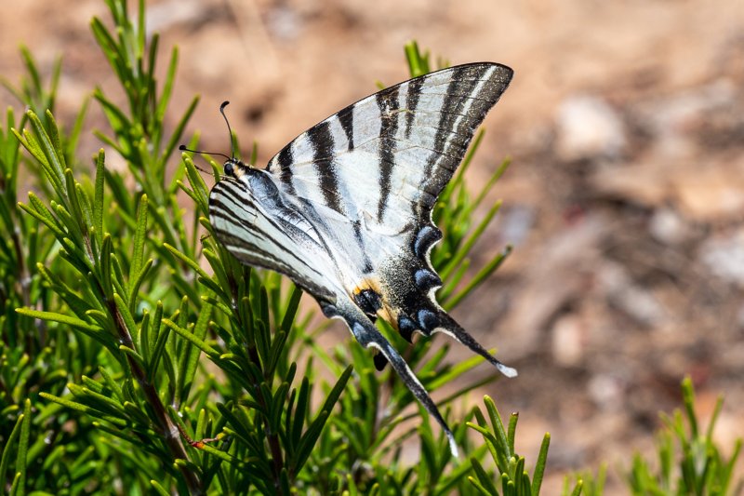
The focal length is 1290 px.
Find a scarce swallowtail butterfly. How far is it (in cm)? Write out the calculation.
Pixel: (365, 207)
Edges: (321, 305), (430, 73)
Size in the image = sqrt((430 - 321)^2 + (305 - 73)^2) = 256 px
Physical size: about 3.3 cm
Depth = focal length * physical size / size in the image = 1290 * 3.3 / 256 = 16.6 cm
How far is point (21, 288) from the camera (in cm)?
15.6
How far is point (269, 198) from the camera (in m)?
0.17
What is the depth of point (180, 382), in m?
0.14
